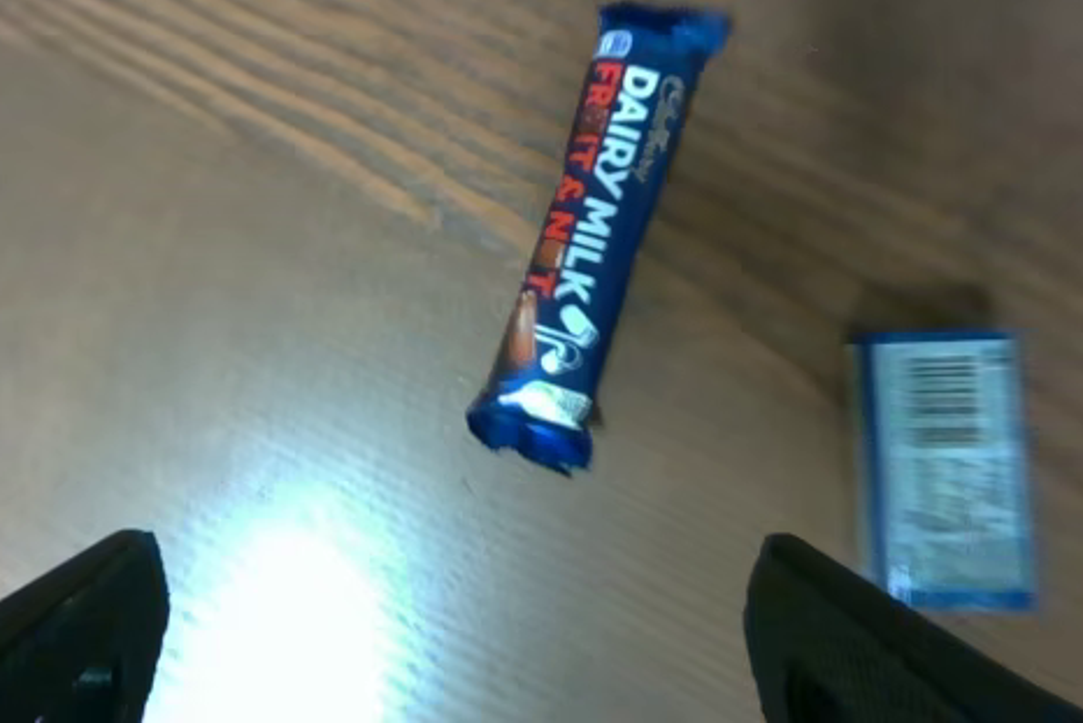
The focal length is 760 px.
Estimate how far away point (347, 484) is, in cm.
24.7
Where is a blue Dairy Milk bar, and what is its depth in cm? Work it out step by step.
Location: (593, 235)
Opposite edges: (523, 455), (667, 8)
Size in the image = √((667 − 523)² + (455 − 8)²) = 470 px
Actual size ≈ 14.5 cm
Distance from the camera = focal length × actual size / size in the image = 760 × 14.5 / 470 = 23.4 cm
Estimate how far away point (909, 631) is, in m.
0.066
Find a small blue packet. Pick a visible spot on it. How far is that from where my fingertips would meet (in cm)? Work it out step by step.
Where the fingertips would meet: pixel (442, 573), depth ≈ 9.5 cm
Small blue packet: pixel (947, 463), depth ≈ 20.7 cm
Forward = object depth − fingertip depth = 20.7 − 9.5 = 11.2 cm
Right of the fingertips ≈ 13.8 cm
Down from the fingertips ≈ 1.0 cm
Total distance = √(forward² + right² + down²) = √(11.2² + 13.8² + 1.0²) = 17.8 cm
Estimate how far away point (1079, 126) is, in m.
0.230
